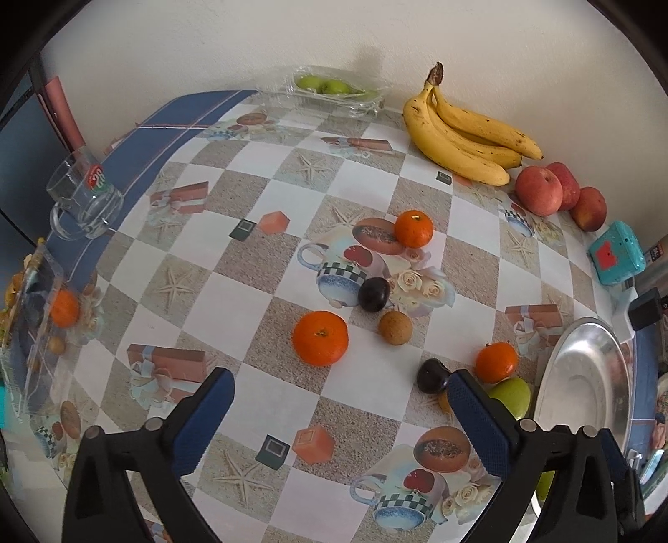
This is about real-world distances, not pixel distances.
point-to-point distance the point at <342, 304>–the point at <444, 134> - 268 millimetres
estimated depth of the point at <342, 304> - 209 millimetres
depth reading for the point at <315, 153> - 275 millimetres
